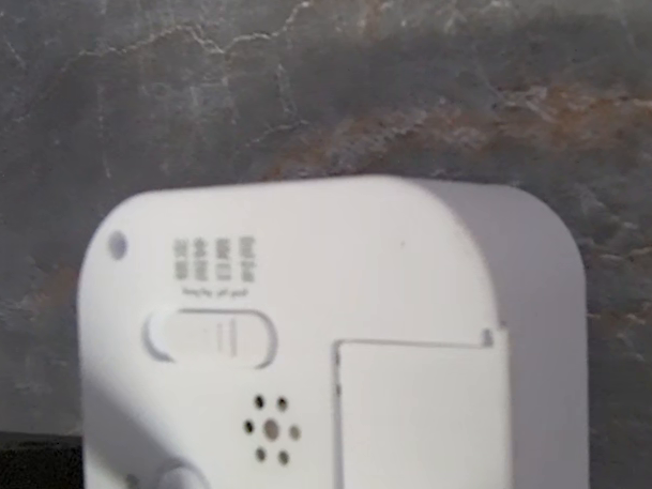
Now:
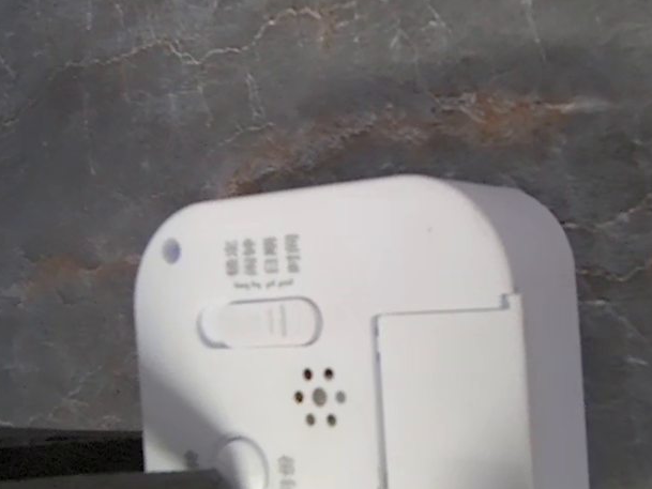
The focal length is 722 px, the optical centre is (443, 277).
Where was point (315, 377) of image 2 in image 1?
moved
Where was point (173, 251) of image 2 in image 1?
moved
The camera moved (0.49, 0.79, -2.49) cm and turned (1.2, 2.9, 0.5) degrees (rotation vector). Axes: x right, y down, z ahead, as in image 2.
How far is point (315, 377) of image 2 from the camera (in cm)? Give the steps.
In image 1: it moved, so can't triangulate
Depth: about 11.9 cm
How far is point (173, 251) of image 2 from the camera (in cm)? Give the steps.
In image 1: it moved, so can't triangulate
Depth: about 13.3 cm
